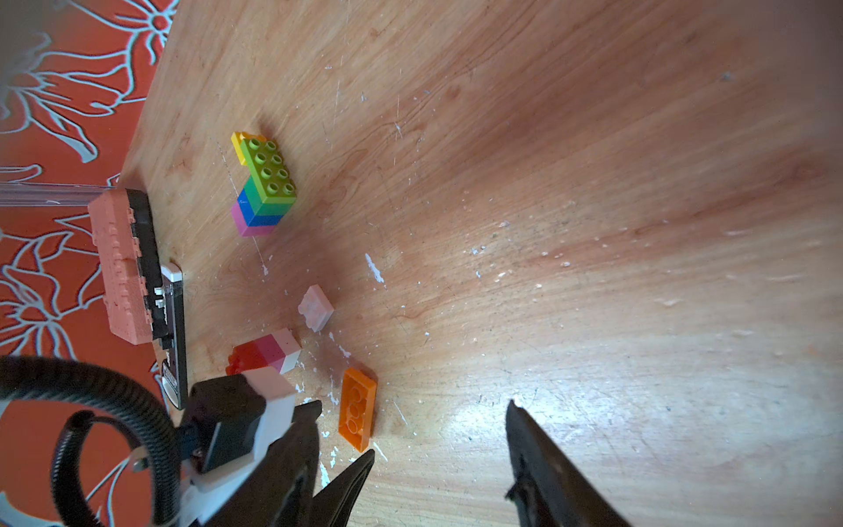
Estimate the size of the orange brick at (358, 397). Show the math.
True size: about 7.0 cm
Edges: (353, 447), (361, 368)
Size in pixels = sqrt((361 - 353)^2 + (447 - 368)^2) = 79 px
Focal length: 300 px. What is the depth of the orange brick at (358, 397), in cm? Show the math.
Distance from the camera = focal length * true size / size in pixels = 300 * 7.0 / 79 = 26.6 cm
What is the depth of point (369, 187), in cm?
23.9
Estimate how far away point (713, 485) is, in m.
0.14
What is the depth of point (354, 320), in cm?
26.9
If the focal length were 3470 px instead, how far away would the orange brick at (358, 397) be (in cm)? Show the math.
Distance from the camera = focal length * true size / size in pixels = 3470 * 7.0 / 79 = 307.5 cm
